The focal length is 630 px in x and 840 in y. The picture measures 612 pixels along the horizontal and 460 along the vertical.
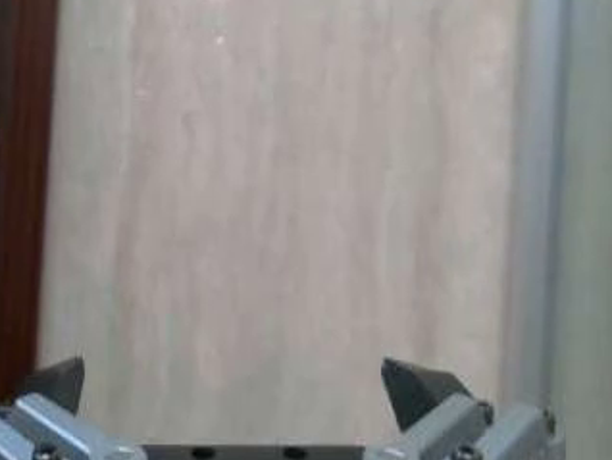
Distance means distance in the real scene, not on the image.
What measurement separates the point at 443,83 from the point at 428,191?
0.293 feet

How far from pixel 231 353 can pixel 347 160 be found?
20.0 centimetres

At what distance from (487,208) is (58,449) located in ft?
2.07

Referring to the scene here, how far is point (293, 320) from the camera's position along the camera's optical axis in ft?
2.25

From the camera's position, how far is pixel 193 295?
672mm

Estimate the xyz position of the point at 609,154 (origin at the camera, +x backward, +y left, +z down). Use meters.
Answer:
(-0.690, -0.301, -0.059)

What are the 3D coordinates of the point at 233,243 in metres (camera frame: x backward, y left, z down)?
(-0.677, 0.081, 0.011)

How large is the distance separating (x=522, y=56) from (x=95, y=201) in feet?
1.56

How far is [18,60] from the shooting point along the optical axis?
62.9cm

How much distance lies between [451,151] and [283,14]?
0.21 m

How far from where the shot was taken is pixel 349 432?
2.282ft

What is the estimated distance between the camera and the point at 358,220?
0.69 m

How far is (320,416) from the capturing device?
69.1cm

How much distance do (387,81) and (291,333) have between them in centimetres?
23.0

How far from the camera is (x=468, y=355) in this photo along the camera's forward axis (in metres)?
0.71

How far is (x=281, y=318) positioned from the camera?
684 mm

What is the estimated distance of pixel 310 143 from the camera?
686mm

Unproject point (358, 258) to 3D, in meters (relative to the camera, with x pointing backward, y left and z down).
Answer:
(-0.694, -0.052, 0.023)
